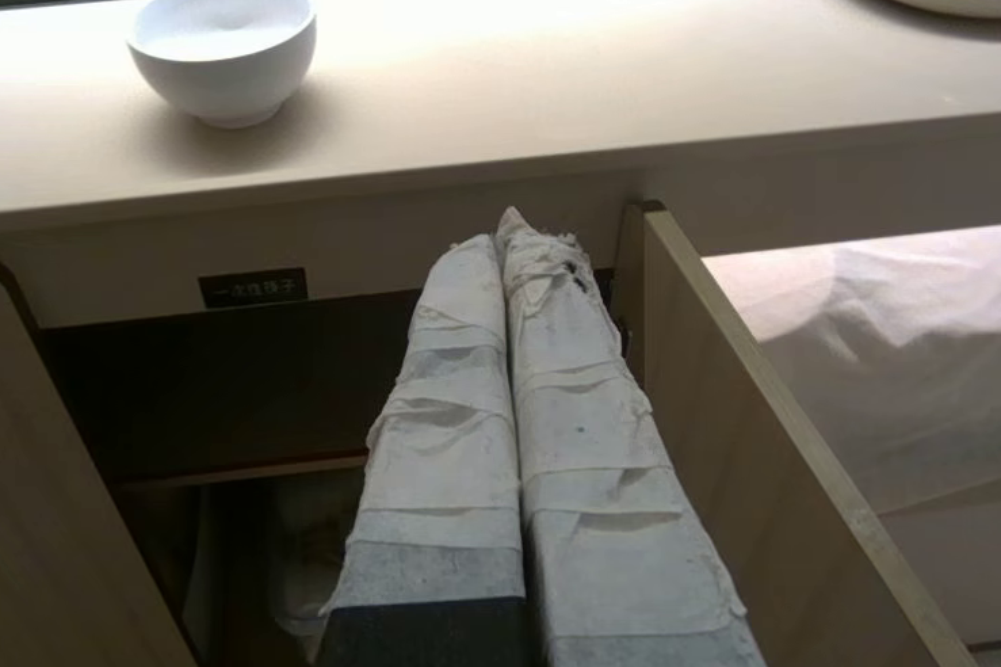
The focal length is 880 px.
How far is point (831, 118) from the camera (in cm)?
53.8
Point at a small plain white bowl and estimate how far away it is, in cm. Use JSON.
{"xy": [225, 33], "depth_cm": 57.4}
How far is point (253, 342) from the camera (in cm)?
100.7
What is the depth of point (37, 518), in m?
0.699
